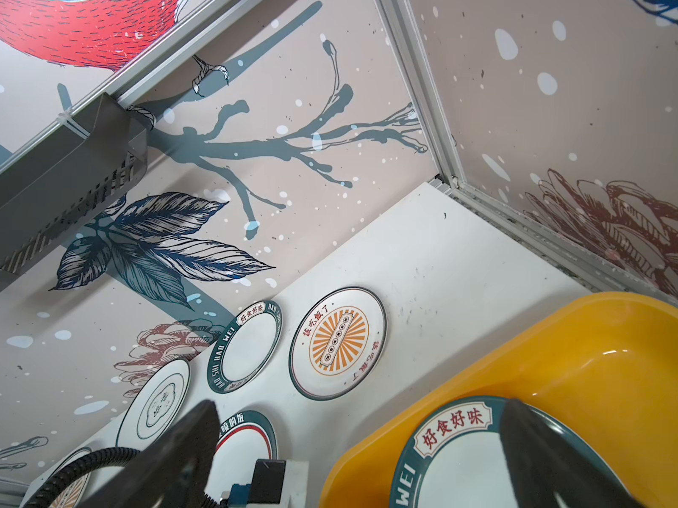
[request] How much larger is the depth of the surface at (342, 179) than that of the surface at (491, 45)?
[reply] It's 10.7 inches deeper.
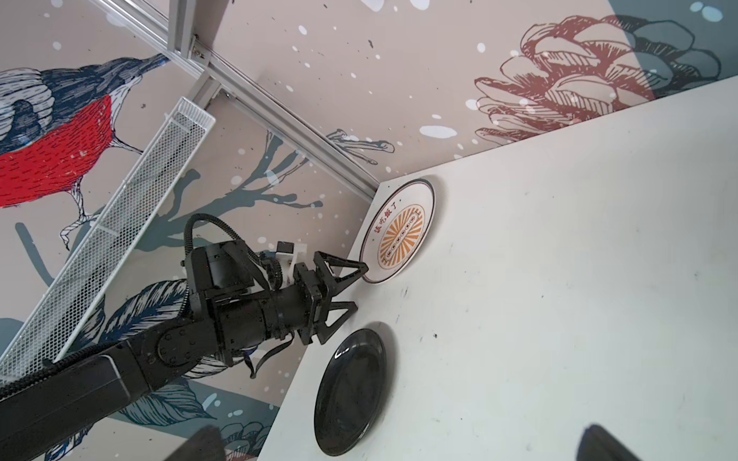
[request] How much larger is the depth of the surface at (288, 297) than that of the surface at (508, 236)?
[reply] It's 3.6 inches deeper.
